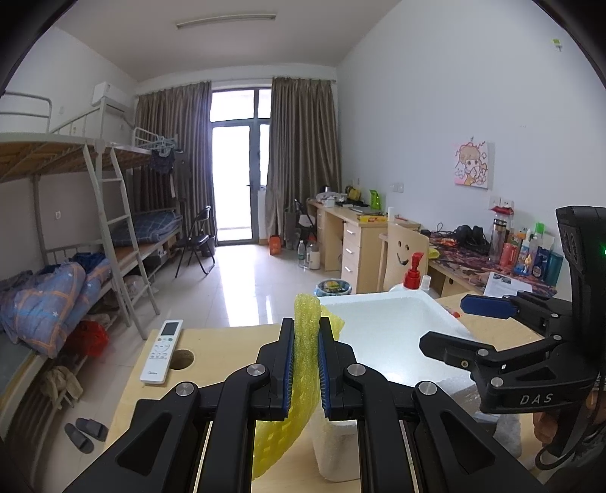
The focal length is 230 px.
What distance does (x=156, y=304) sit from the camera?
1723 mm

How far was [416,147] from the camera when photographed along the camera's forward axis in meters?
1.648

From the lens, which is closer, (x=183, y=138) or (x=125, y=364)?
(x=125, y=364)

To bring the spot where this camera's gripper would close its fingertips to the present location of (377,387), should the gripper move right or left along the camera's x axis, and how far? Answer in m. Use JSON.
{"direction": "right", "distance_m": 0.025}

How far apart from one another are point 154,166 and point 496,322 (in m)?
3.075

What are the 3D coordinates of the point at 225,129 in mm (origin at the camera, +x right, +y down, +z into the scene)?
(-1254, -2137, 3117)

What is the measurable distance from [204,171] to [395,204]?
2.767 m

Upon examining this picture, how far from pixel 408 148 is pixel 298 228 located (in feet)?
5.855

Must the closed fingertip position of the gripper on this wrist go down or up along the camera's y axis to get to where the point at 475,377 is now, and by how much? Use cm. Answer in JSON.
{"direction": "down", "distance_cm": 2.9}

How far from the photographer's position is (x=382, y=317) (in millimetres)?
289

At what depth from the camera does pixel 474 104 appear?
91.8 cm

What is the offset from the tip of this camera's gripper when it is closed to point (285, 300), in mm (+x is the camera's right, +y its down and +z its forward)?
(-171, 294, 1956)

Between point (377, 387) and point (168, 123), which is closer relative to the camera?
point (377, 387)

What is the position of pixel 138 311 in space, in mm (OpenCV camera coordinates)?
(-1535, 439, 1729)

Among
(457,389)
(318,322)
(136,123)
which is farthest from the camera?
(136,123)

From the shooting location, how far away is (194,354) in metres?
0.393

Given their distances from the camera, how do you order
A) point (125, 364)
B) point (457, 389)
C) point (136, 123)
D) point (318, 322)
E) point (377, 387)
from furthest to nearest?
point (136, 123) > point (125, 364) > point (457, 389) > point (318, 322) > point (377, 387)

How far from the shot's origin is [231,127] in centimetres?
312.7

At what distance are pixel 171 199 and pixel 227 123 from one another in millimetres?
1489

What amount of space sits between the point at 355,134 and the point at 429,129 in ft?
5.133

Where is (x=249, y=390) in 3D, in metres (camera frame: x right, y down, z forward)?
(-0.019, 0.043, 0.069)

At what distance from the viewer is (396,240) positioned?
1135mm

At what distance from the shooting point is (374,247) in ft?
5.646

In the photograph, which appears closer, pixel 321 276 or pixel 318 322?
pixel 318 322

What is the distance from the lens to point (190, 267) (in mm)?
2774

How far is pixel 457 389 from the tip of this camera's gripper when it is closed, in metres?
0.137

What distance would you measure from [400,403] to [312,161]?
368.9 centimetres
